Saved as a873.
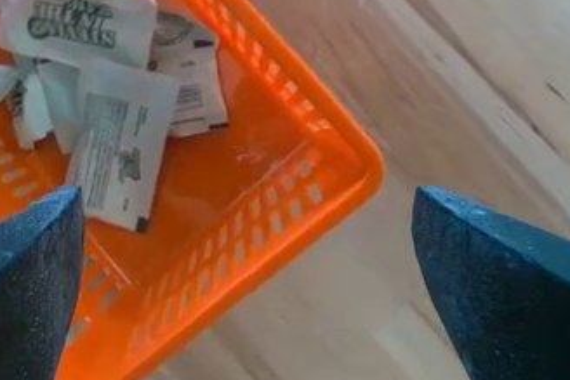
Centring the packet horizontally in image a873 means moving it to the right.
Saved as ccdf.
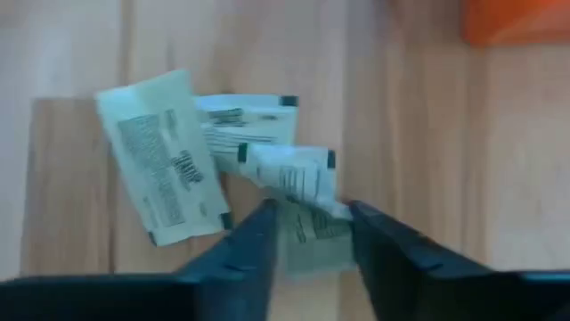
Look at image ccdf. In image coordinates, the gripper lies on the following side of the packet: right.
